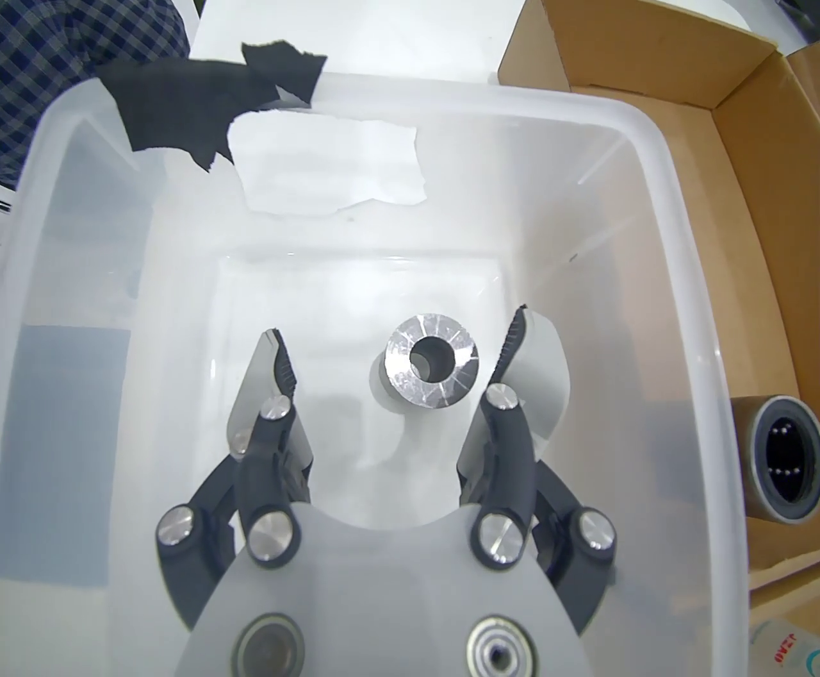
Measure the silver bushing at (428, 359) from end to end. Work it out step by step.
True span ≈ 3.8 cm
Opposite edges: (387, 343), (475, 378)
Span in pixels = √((475 - 387)² + (378 - 343)²) = 95 px
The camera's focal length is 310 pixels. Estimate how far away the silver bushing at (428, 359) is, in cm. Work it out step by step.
Distance from the camera = focal length × true span / span in pixels = 310 × 3.8 / 95 = 12.4 cm
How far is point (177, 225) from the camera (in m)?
0.144
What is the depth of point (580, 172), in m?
0.118
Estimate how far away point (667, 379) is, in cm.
9.1
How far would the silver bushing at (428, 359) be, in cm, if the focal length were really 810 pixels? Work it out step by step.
Distance from the camera = focal length × true span / span in pixels = 810 × 3.8 / 95 = 32.4 cm
